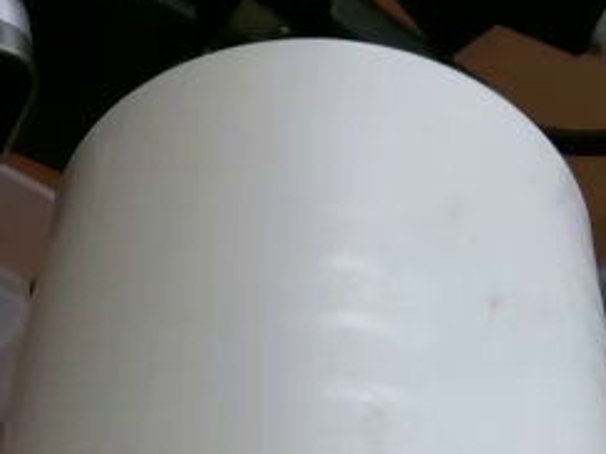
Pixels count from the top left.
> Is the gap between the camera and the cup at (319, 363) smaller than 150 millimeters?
Yep
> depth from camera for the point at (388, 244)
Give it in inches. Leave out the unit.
3.1
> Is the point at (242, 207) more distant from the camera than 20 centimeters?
Nope
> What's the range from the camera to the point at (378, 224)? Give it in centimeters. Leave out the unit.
7.9
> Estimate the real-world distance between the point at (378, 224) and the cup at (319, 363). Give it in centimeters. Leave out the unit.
1.7
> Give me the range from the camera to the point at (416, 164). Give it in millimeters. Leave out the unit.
85
